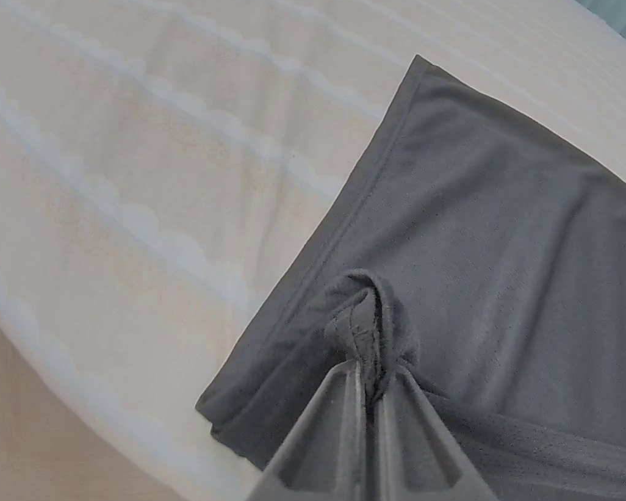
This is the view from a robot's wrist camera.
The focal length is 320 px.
(1) farther from camera: the spot at pixel <494, 291> than the spot at pixel <111, 11>? True or false?
Solution: False.
(2) How far back from the lens is the spot at pixel <182, 293> in millimetres?
Solution: About 146 millimeters.
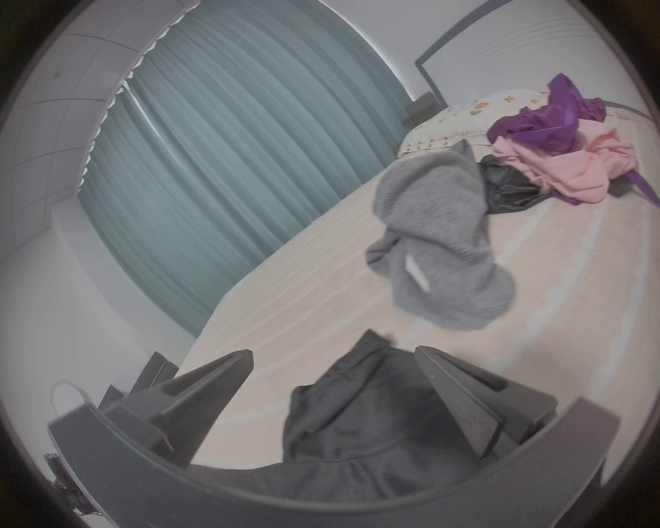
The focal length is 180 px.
(3) farther from camera: the spot at pixel <392, 365> than the spot at pixel <361, 293>? True or false?
Solution: False.
(4) How far back from the lens is the spot at pixel <247, 242> in millimetres?
Solution: About 1387 millimeters.
